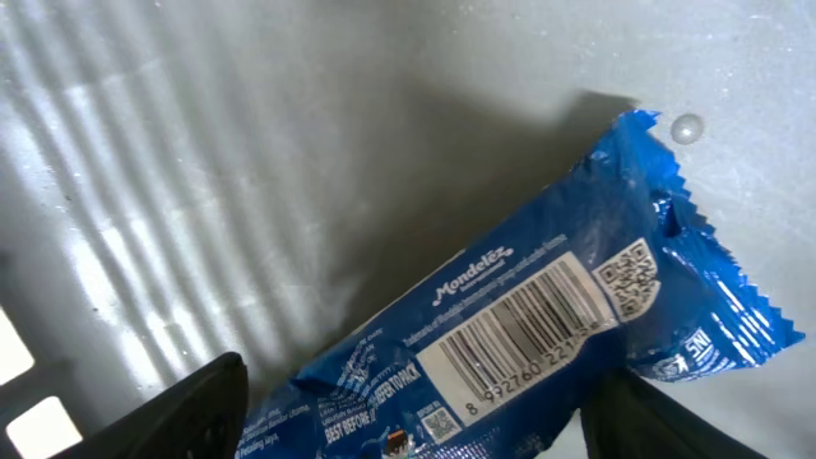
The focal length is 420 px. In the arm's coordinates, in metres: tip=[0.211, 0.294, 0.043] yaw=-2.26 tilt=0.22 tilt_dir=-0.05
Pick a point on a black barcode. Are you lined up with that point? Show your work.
Black barcode: at (519, 339)
Where the gripper would land: (405, 377)
Gap right in the picture ≈ 0.024 m
Gap up in the picture ≈ 0.015 m
Picture right, in the arm's axes = (cos(yaw), sin(yaw)) = (cos(-2.26), sin(-2.26)) = (-0.636, -0.772)
Picture up, in the arm's axes = (-sin(yaw), cos(yaw)) = (0.772, -0.636)
Move = gap right * picture right + gap up * picture up = 0.024 * (-0.636, -0.772) + 0.015 * (0.772, -0.636) = (-0.004, -0.028) m
Target = tip + move = (0.211, 0.294) + (-0.004, -0.028) = (0.207, 0.266) m
Length of the move = sqrt((-0.004)^2 + (-0.028)^2) = 0.028 m
Lined up (within 0.02 m)? 0.028 >= 0.02, so no
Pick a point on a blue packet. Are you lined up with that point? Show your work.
Blue packet: at (602, 286)
Where the gripper would land: (405, 377)
Gap right in the picture ≈ 0.038 m
Gap up in the picture ≈ 0.028 m
Picture right, in the arm's axes = (cos(yaw), sin(yaw)) = (cos(-2.26), sin(-2.26)) = (-0.636, -0.772)
Picture up, in the arm's axes = (-sin(yaw), cos(yaw)) = (0.772, -0.636)
Move = gap right * picture right + gap up * picture up = 0.038 * (-0.636, -0.772) + 0.028 * (0.772, -0.636) = (-0.003, -0.047) m
Target = tip + move = (0.211, 0.294) + (-0.003, -0.047) = (0.208, 0.247) m
Length of the move = sqrt((-0.003)^2 + (-0.047)^2) = 0.047 m
Lined up (within 0.02 m)? 0.047 >= 0.02, so no
